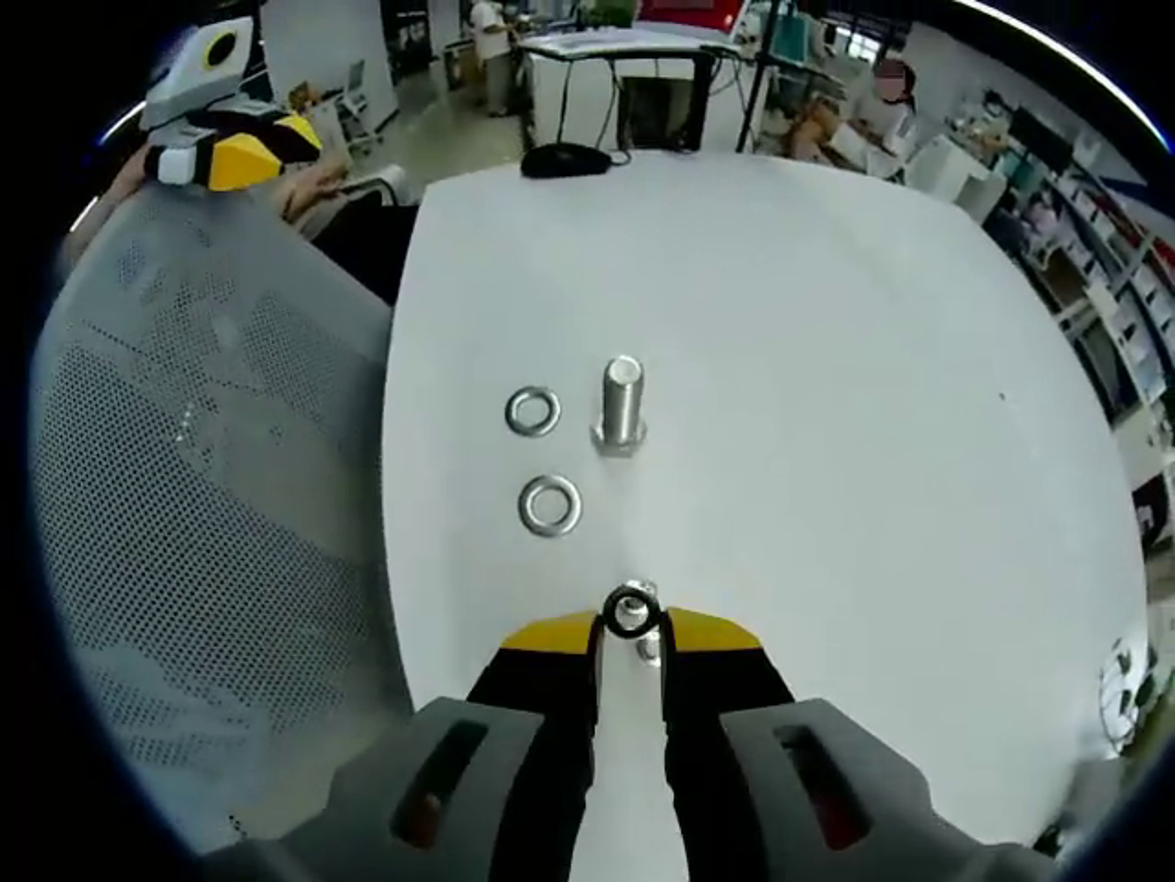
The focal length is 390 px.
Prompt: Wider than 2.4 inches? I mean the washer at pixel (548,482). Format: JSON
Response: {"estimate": false}

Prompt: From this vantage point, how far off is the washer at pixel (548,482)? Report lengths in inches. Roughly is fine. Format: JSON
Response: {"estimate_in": 9}

